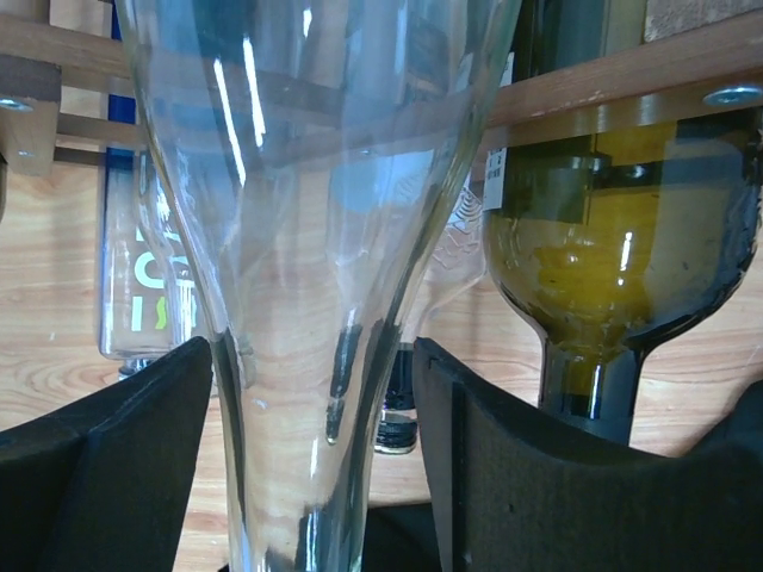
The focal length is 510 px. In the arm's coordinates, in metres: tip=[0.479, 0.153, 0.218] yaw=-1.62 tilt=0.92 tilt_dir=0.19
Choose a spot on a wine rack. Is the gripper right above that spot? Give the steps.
Wine rack: at (731, 54)
Spot straight below the gripper: (311, 350)
Offset right in the image ≈ 0.084 m
Offset up in the image ≈ 0.051 m
Image right, in the arm's axes = (cos(yaw), sin(yaw)) = (cos(-1.62), sin(-1.62)) = (-0.049, -0.999)
Image up, in the arm's axes = (-sin(yaw), cos(yaw)) = (0.999, -0.049)
Move = offset right * image right + offset up * image up = 0.084 * (-0.049, -0.999) + 0.051 * (0.999, -0.049) = (0.047, -0.086) m
Goal = tip + move = (0.479, 0.153) + (0.047, -0.086) = (0.526, 0.067) m
Distance to move = sqrt(0.047^2 + (-0.086)^2) = 0.098 m
Lined up (within 0.02 m)? 0.098 >= 0.02, so no
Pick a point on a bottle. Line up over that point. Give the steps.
Bottle: at (621, 217)
Spot straight below the gripper: (311, 350)
Offset right in the image ≈ 0.083 m
Offset up in the image ≈ 0.036 m
Image right, in the arm's axes = (cos(yaw), sin(yaw)) = (cos(-1.62), sin(-1.62)) = (-0.049, -0.999)
Image up, in the arm's axes = (-sin(yaw), cos(yaw)) = (0.999, -0.049)
Move = offset right * image right + offset up * image up = 0.083 * (-0.049, -0.999) + 0.036 * (0.999, -0.049) = (0.032, -0.085) m
Goal = tip + move = (0.479, 0.153) + (0.032, -0.085) = (0.511, 0.068) m
Distance to move = sqrt(0.032^2 + (-0.085)^2) = 0.091 m
Already lined up (within 0.02 m)? 0.091 >= 0.02, so no
